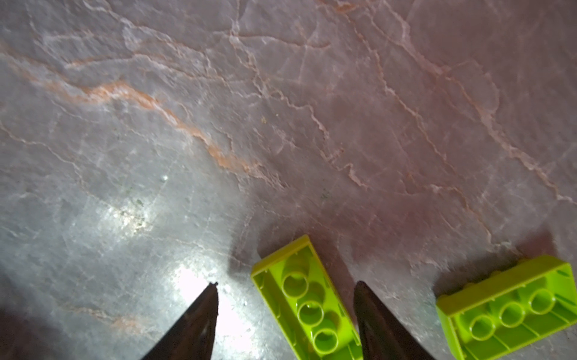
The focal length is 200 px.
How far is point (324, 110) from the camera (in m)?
0.101
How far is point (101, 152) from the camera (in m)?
0.099
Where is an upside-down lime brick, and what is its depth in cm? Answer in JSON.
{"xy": [307, 312], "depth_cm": 10.3}
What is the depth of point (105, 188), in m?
0.101
